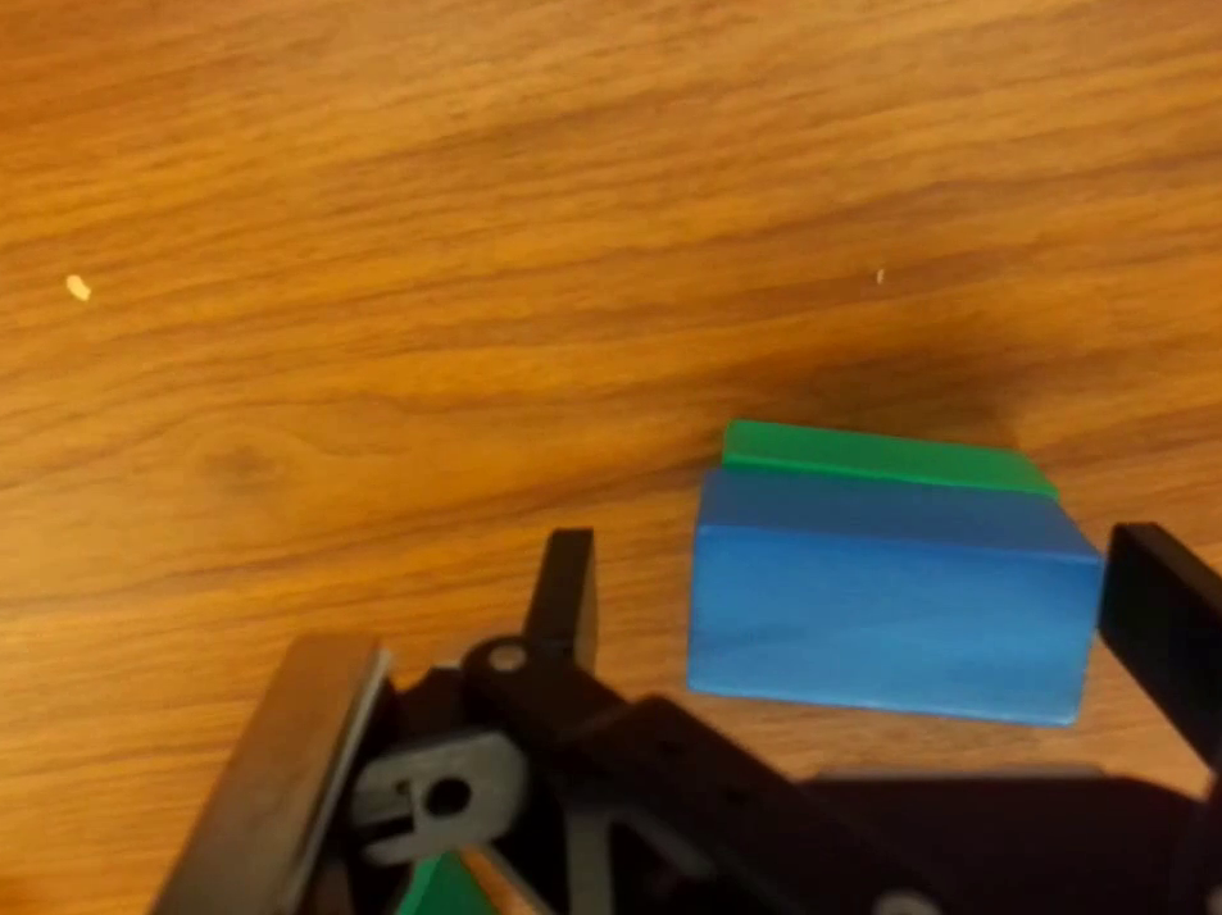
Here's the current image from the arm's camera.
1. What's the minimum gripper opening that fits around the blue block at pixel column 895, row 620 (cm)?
4.0 cm
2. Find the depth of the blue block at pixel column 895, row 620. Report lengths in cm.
15.3 cm
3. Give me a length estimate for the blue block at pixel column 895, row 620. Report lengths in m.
0.064 m
